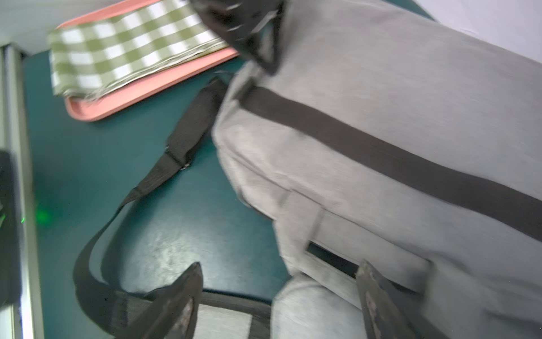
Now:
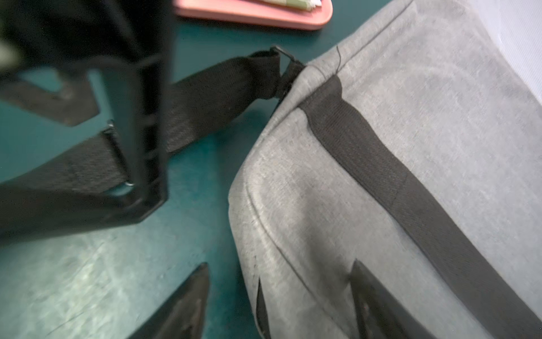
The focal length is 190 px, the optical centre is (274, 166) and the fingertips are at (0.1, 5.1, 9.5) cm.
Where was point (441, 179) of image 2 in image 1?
[325, 100]
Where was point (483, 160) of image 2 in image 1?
[360, 75]
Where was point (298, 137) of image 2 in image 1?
[236, 112]
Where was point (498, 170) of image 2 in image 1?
[373, 77]
